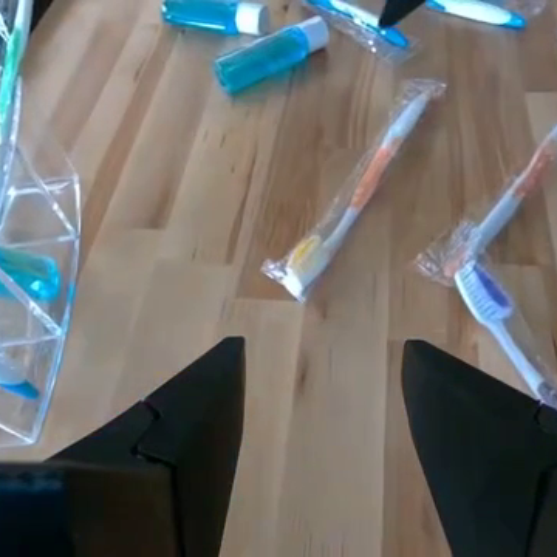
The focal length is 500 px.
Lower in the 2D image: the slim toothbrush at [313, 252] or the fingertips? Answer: the fingertips
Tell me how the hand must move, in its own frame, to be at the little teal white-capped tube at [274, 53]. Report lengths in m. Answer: left: 0.015 metres / up: 0.089 metres / forward: 0.304 metres
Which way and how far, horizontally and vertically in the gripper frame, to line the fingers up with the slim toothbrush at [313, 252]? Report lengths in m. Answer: right: 0.007 metres / down: 0.022 metres
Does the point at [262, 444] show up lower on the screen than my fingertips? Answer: yes
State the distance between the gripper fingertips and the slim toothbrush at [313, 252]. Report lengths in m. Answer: 0.166 metres
